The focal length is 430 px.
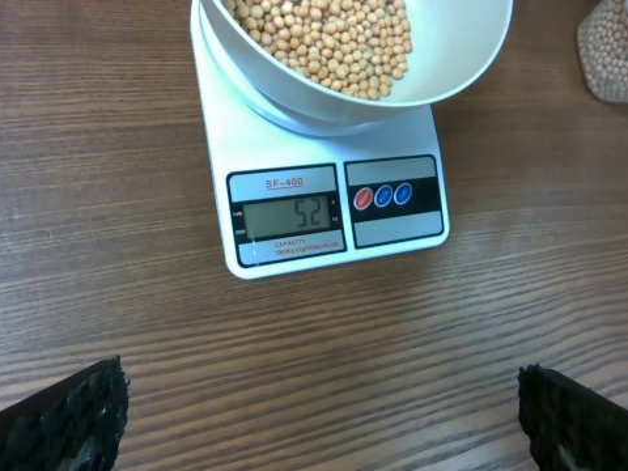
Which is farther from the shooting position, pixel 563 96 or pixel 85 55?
pixel 563 96

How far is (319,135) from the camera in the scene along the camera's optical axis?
258 mm

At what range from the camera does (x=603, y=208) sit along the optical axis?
13.84 inches

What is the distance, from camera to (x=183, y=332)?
0.808 ft

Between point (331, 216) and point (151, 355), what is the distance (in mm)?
130

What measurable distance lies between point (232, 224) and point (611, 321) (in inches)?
12.47

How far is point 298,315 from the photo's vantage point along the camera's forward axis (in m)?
0.266

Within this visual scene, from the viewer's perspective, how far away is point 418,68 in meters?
0.258

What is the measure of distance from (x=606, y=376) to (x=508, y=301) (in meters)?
0.111

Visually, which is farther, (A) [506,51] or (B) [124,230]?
(A) [506,51]

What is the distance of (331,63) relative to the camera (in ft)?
0.802

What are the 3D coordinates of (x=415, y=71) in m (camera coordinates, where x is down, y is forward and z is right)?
(-0.101, 0.258, 0.063)

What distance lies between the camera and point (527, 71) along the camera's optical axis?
1.144 ft

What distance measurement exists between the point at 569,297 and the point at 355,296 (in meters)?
0.184

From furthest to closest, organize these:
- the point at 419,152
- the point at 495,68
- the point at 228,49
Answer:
the point at 495,68 > the point at 419,152 > the point at 228,49

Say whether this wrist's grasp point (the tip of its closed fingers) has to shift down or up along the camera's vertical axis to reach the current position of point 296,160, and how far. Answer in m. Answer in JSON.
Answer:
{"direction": "up", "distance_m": 0.079}

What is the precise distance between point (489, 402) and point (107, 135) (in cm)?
30.5

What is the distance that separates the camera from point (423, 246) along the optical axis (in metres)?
0.281

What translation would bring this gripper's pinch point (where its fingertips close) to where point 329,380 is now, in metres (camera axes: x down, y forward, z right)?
(0.057, 0.170, 0.006)

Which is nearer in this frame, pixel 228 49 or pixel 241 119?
pixel 228 49

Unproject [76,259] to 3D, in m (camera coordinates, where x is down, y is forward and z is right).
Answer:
(0.013, 0.237, -0.129)

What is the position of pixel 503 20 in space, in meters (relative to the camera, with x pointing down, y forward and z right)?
(-0.111, 0.212, 0.097)

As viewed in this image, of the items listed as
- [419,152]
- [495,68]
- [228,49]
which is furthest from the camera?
[495,68]

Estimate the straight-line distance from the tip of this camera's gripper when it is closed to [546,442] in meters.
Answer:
0.048

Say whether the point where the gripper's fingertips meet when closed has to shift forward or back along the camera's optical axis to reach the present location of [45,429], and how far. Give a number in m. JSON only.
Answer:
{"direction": "back", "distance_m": 0.023}

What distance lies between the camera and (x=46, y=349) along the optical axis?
0.744 ft

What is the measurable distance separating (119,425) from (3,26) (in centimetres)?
25.3
